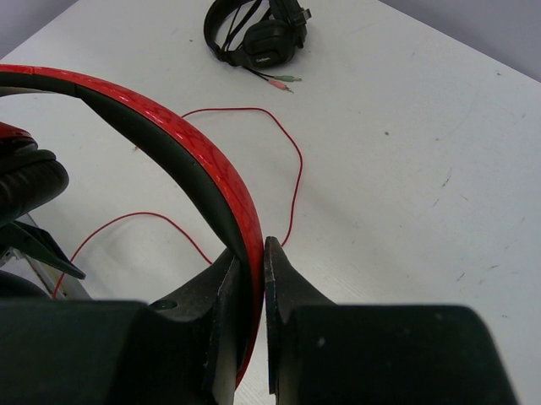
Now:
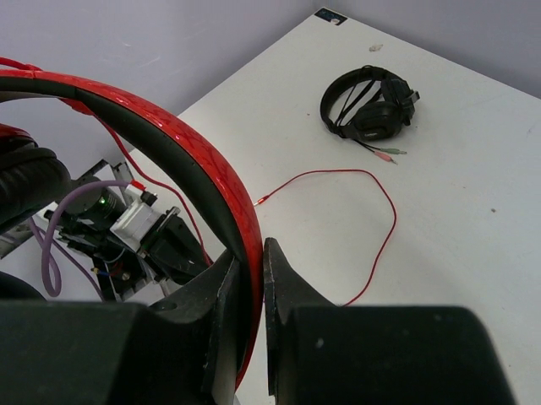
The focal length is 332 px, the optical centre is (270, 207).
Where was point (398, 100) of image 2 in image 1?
[289, 19]
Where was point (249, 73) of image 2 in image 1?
out of view
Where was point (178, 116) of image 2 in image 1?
[20, 45]
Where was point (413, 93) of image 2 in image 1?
[304, 10]
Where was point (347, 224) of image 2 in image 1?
[246, 162]
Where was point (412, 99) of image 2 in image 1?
[303, 15]
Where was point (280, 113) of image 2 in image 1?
[156, 40]
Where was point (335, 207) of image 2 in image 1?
[231, 144]
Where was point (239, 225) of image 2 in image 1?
moved
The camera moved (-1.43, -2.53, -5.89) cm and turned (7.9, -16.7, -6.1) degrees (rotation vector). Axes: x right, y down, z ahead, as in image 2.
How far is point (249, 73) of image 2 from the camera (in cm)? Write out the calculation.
Match in image 1: out of view, so can't triangulate
Depth ~ 89.0 cm
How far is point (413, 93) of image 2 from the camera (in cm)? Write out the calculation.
Match in image 1: (304, 10)
Lens distortion: small
Without the rotation = (304, 10) rotated by (-7.9, 16.7, 6.1) degrees = (421, 64)
Parallax in y = 64 - 93 = -29 px
Pixels from centre = 64 - 207 = -143 px
Depth = (focal length * move down - pixels from centre * move ahead) / parallax = (332 * (-2.53) - (-143) * (-5.89)) / (-29) = (-839.96 - 842.27) / (-29) = -1682.23 / (-29) = 58.0 cm
